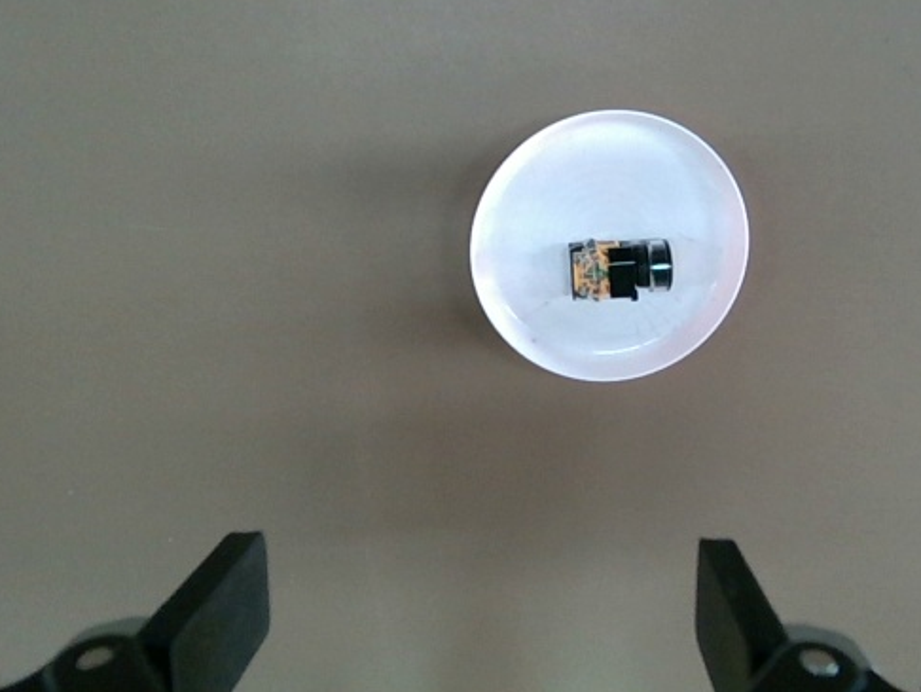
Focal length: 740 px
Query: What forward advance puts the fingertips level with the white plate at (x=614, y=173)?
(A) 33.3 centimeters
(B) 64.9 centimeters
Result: (A)
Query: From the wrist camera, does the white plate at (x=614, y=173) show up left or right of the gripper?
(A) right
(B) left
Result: (A)
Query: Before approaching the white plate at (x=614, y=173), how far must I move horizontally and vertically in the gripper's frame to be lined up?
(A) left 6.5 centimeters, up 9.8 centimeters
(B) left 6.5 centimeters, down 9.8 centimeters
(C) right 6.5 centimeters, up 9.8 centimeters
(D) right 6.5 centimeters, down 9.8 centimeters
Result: (C)
